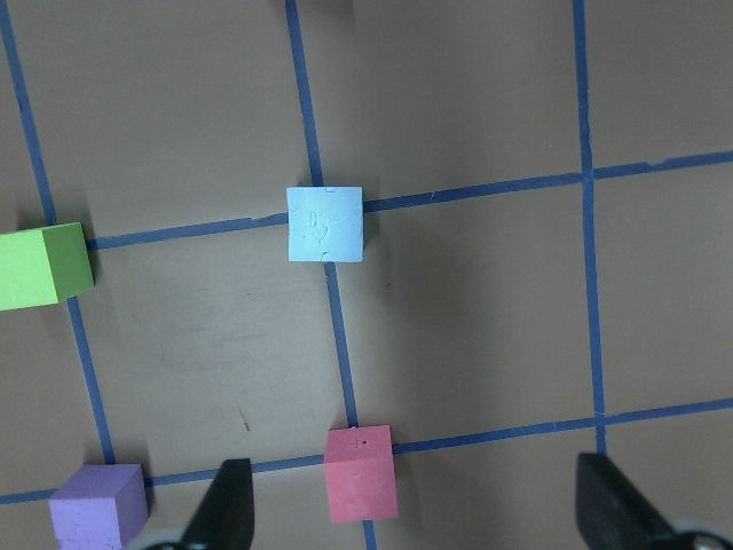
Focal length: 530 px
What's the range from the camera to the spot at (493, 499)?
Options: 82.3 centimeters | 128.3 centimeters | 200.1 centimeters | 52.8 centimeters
52.8 centimeters
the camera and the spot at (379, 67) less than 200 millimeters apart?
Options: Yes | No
No
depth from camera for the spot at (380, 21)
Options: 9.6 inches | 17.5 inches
17.5 inches
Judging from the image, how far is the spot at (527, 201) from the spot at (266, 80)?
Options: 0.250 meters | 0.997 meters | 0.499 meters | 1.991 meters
0.250 meters
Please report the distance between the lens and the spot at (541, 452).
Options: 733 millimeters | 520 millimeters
520 millimeters
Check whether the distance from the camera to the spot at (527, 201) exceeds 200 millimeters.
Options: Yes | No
Yes
